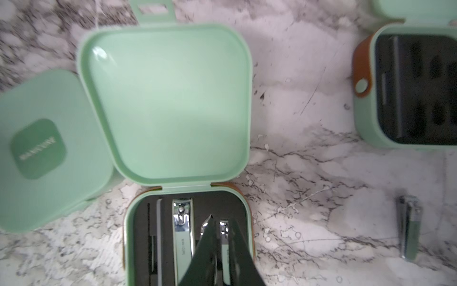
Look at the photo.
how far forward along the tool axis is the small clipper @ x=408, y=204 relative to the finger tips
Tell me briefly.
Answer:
Something like 48 mm.
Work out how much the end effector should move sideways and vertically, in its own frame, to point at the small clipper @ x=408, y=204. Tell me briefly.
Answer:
The gripper should go 173 mm right and 30 mm down.
